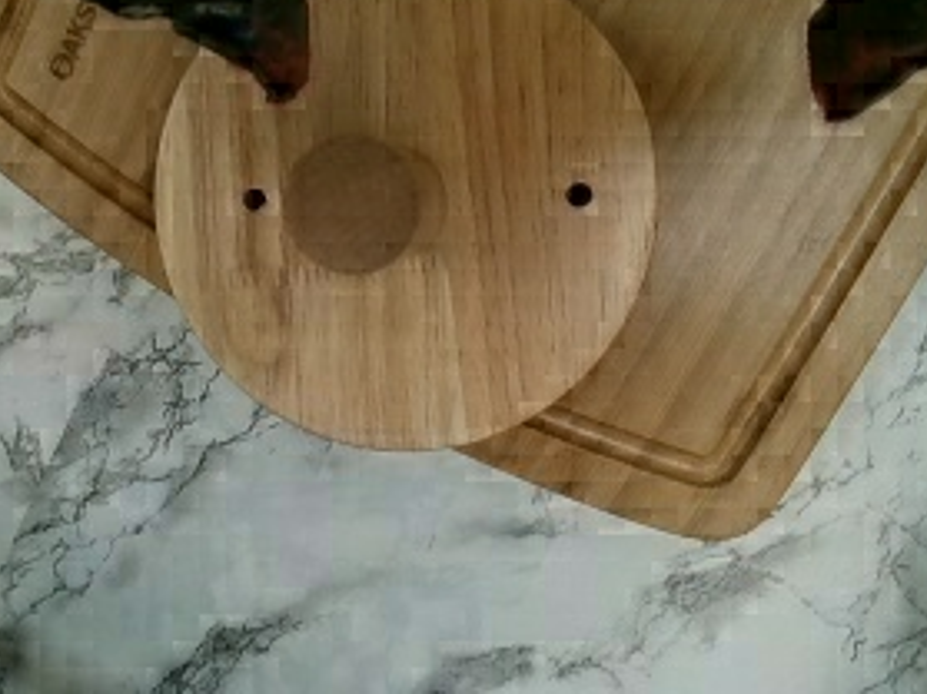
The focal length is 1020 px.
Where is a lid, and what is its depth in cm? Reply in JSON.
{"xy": [407, 197], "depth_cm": 22.0}
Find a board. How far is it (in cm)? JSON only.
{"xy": [802, 263], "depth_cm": 29.4}
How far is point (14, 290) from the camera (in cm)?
35.5
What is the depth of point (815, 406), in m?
0.30
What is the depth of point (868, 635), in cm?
31.9
